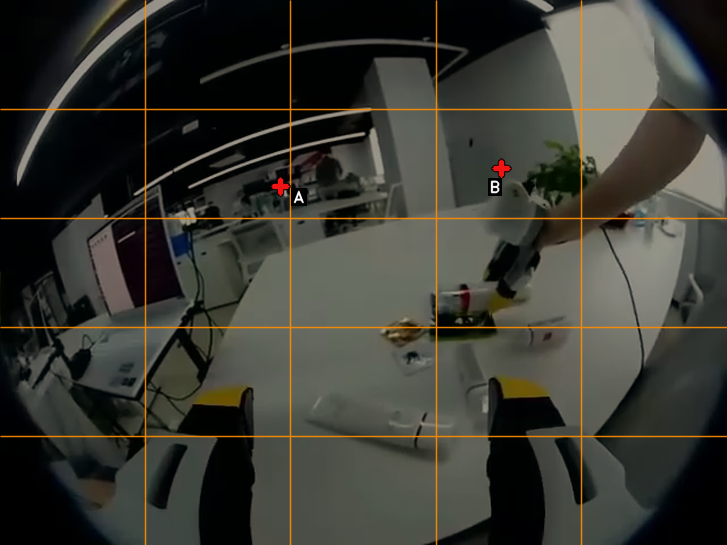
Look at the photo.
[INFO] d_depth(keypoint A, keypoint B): 2.04 m
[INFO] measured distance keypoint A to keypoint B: 4.19 m
